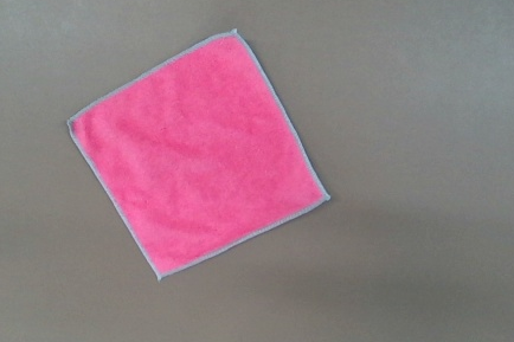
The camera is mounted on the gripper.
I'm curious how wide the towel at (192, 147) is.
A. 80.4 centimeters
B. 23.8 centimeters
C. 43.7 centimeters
B
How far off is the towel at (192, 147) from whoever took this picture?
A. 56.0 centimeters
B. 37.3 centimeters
A
